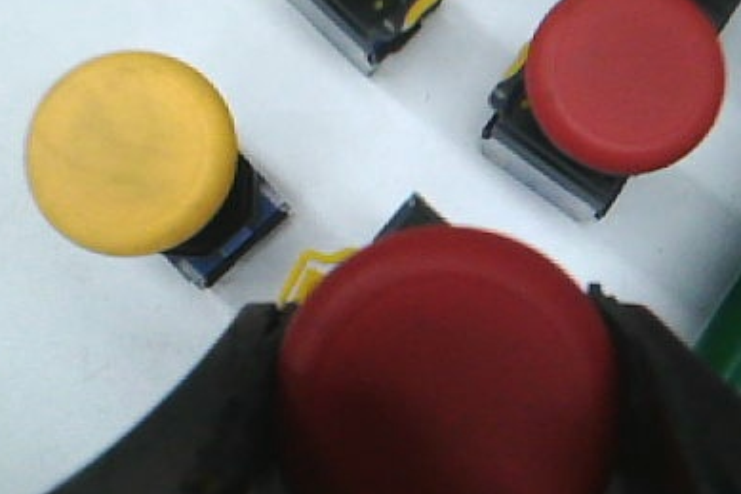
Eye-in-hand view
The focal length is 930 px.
What's the actual width across the yellow button located at (128, 142)?
Answer: Around 0.04 m
